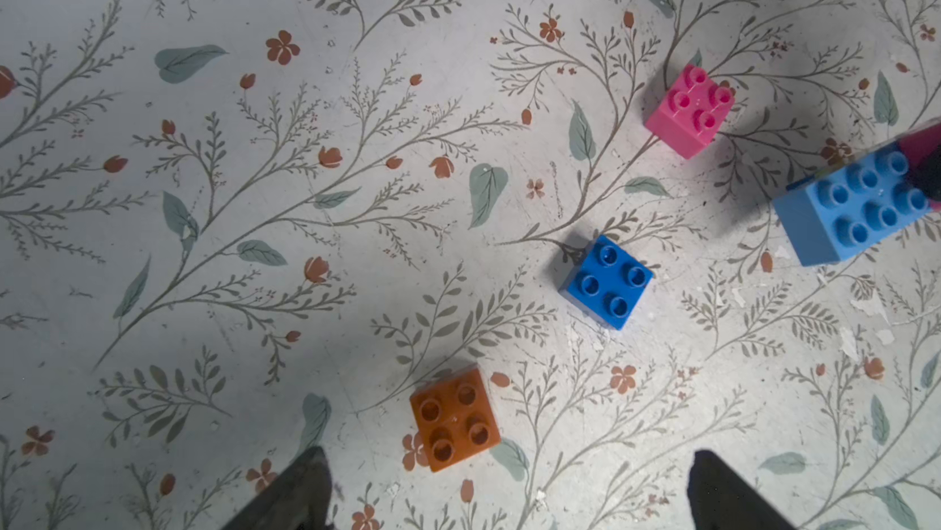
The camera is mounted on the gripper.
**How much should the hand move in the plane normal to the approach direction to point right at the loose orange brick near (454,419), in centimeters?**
2.9 to the left, 4.5 down

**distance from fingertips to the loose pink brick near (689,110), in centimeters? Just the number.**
17.9

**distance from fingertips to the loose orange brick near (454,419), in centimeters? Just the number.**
7.6

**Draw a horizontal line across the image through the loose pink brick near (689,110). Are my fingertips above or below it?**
below

